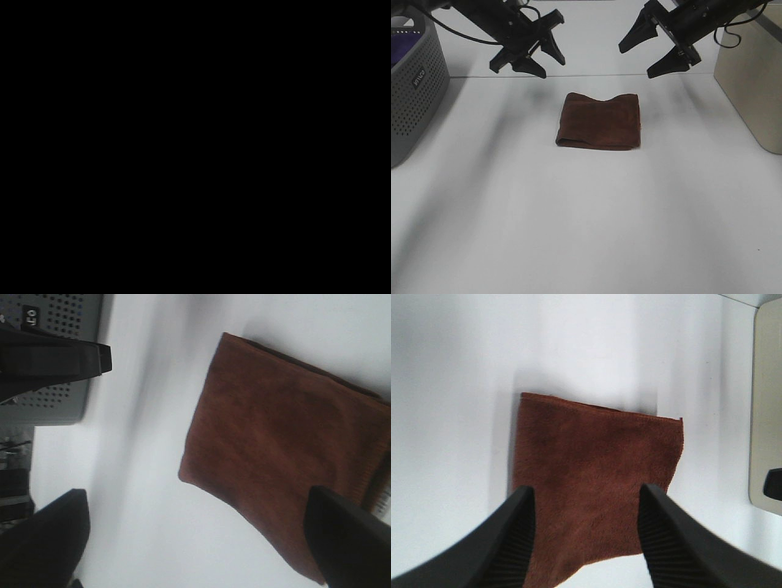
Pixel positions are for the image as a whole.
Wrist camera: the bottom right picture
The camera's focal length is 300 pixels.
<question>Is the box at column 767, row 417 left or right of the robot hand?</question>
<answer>Right!</answer>
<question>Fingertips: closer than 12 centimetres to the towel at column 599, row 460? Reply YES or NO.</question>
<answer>NO</answer>
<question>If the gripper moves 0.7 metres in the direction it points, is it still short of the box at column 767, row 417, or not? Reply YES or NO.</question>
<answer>NO</answer>
